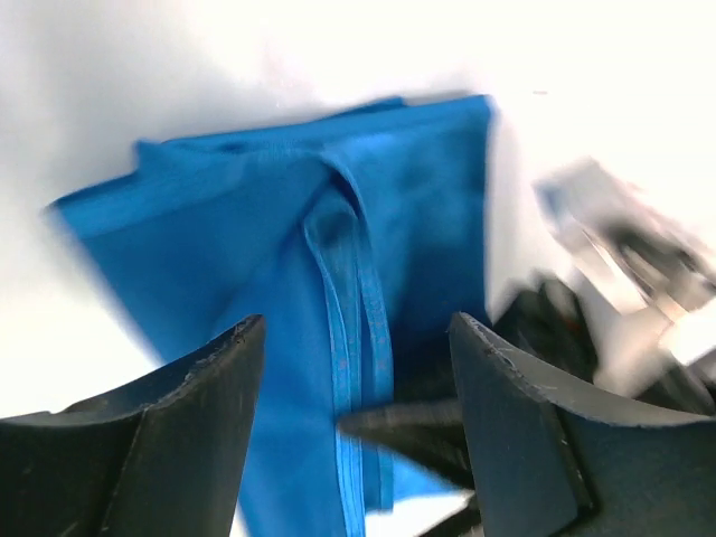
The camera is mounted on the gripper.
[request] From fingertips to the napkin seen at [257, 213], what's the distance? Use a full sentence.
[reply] From the fingertips, the distance to the napkin seen at [257, 213] comes to 5.4 cm.
